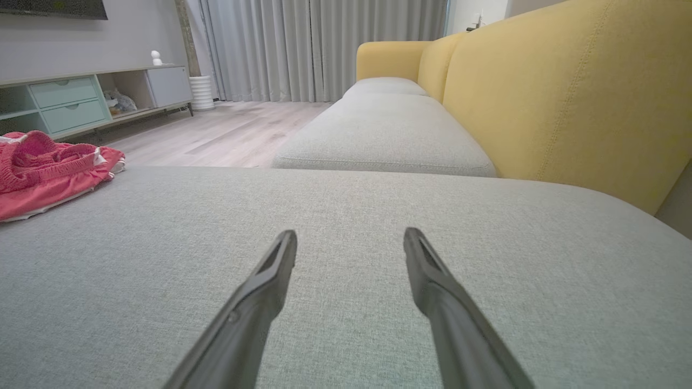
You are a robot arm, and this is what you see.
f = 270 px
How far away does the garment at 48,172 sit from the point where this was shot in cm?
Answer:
~34.2 cm
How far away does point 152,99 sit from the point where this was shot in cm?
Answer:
~231.8 cm
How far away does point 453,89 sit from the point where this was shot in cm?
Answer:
~125.4 cm
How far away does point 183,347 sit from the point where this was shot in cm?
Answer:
~17.7 cm
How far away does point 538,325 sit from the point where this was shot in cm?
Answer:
~18.9 cm
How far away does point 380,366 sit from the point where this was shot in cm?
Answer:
~16.7 cm
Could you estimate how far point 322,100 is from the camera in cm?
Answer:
~362.6 cm
